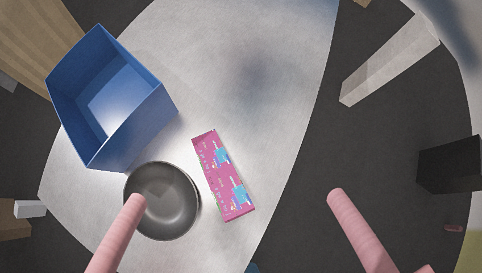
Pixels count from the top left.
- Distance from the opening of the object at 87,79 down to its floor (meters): 0.130 metres
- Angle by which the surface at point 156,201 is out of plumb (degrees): 90 degrees
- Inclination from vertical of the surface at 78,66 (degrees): 0 degrees
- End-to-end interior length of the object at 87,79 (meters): 0.271 metres
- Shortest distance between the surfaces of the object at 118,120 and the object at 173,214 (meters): 0.028 metres
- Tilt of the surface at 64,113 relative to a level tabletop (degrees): 90 degrees
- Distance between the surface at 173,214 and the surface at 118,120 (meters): 0.250 metres
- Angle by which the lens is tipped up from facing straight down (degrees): 14 degrees
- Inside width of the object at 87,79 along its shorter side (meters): 0.184 metres
